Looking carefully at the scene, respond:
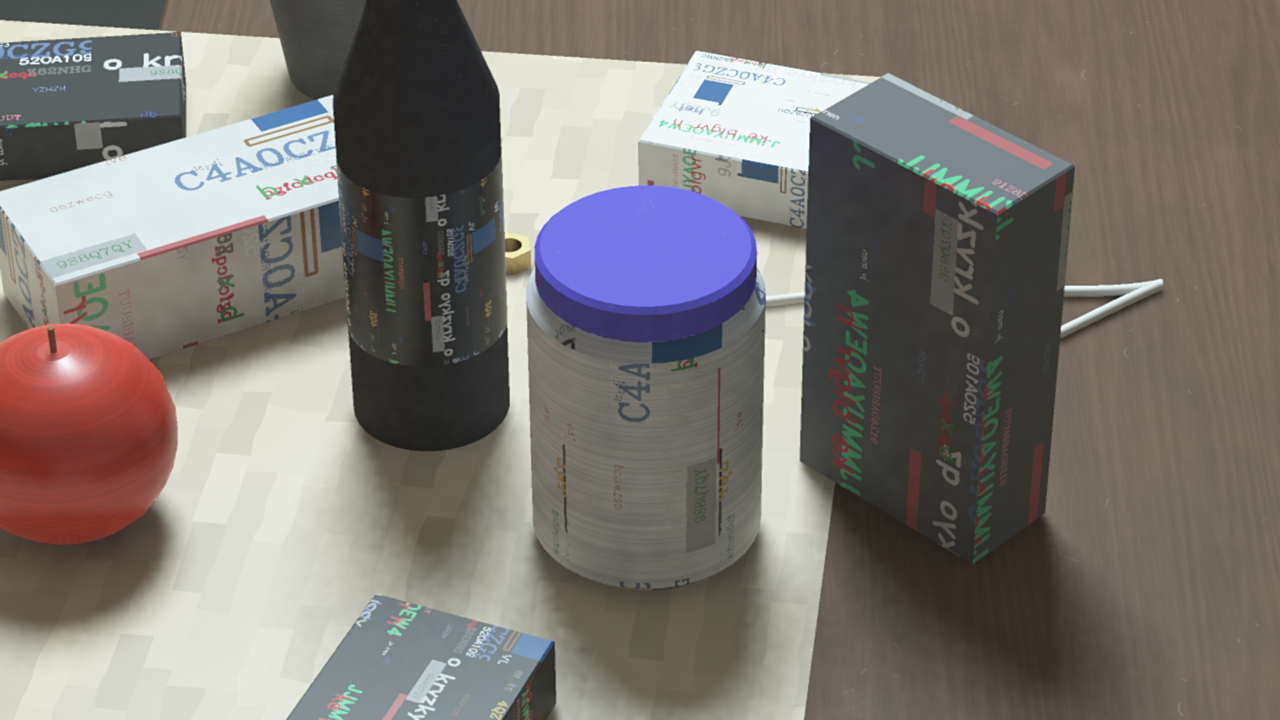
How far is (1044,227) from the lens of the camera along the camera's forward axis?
3.820 ft

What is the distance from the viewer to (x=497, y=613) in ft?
3.97

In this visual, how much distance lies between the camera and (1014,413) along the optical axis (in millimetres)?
1204

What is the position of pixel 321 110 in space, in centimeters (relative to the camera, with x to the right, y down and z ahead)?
(-12.9, -10.1, 138.5)

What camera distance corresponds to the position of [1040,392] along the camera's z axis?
1.21m

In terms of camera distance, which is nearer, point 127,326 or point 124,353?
point 124,353

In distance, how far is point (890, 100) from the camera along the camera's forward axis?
1194 mm

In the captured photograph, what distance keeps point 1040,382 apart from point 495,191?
0.21 meters

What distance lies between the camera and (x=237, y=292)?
1.33 metres

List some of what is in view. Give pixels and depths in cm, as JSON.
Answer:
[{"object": "jar", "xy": [646, 387], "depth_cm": 115.8}]

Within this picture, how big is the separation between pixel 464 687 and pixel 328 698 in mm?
45

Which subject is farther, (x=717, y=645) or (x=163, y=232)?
(x=163, y=232)

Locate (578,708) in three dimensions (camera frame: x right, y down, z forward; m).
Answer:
(-0.021, 0.119, 1.171)

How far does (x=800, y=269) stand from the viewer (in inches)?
54.26

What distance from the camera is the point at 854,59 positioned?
1.51 m

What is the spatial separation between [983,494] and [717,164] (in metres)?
0.24

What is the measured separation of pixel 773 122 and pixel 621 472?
0.906 feet
